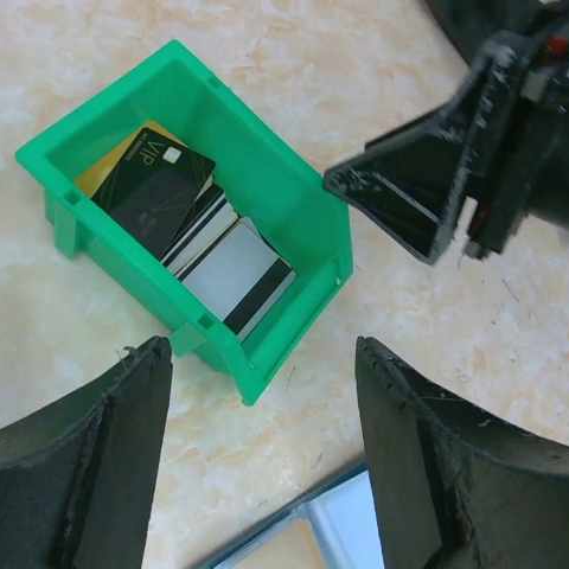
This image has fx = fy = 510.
Say right or left: where are the gripper jaws relative to the black VIP card at column 155, row 190 in the photo? Answer: right
In the camera image, which side of the hand is the silver-grey card at column 236, row 273 on: right or left? Answer: left
Would a 4 inches advance along the gripper axis move the fingertips beyond the level of the silver-grey card at column 236, row 273? Answer: no
